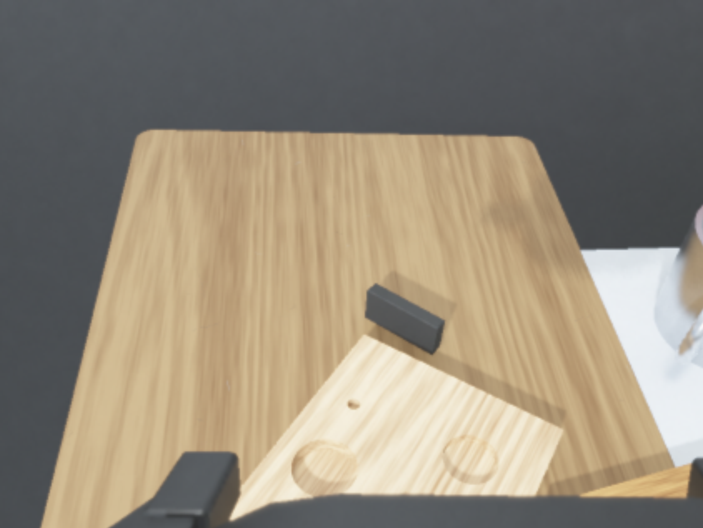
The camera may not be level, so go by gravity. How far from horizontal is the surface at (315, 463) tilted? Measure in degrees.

0°

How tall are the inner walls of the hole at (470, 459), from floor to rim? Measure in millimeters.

7mm

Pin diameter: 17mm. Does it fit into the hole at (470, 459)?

Yes

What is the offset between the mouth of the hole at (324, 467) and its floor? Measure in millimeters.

12mm

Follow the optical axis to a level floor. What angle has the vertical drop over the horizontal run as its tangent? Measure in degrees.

43°

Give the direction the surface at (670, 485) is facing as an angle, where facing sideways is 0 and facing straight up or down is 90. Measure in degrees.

90°

